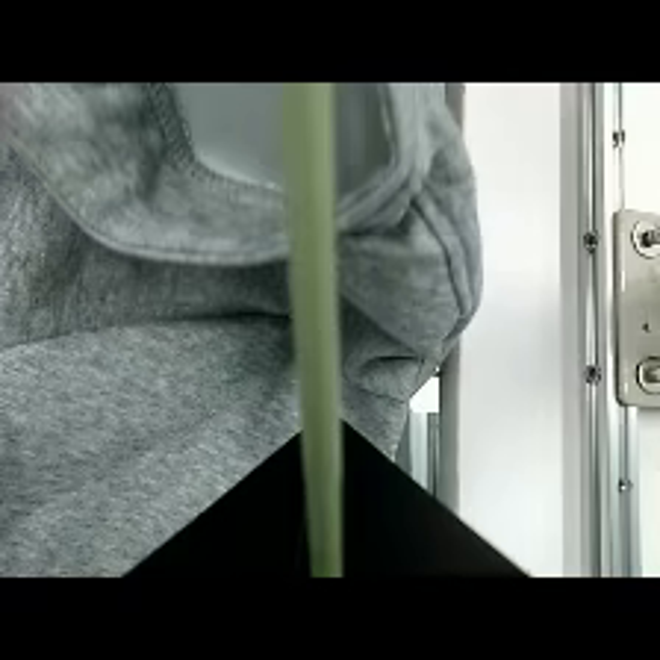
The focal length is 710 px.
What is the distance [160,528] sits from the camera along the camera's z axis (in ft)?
0.80

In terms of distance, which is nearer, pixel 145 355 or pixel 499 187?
pixel 145 355

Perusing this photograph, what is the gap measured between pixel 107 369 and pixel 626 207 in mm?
278

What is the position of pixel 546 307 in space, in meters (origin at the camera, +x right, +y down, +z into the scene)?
(0.118, -0.017, 0.350)

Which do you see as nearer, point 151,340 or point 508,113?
point 151,340

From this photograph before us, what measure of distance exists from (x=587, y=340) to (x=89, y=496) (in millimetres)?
251

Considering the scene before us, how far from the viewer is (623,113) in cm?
37.4

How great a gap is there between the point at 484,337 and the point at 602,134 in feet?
0.43

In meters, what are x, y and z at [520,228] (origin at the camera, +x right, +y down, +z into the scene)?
(0.104, -0.056, 0.348)

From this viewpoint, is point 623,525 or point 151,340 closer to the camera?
point 151,340

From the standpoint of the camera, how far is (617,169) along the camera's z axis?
36.8 centimetres

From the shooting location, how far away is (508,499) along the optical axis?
333 mm

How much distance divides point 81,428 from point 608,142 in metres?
0.30

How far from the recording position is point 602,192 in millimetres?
365

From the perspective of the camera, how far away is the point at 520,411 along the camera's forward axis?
34.0cm

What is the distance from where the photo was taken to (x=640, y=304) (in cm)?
35.5

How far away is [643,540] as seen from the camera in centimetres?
35.2

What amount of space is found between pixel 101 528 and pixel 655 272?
0.29m

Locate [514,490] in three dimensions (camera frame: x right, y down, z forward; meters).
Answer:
(0.097, 0.071, 0.334)

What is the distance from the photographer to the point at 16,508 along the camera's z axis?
0.727ft
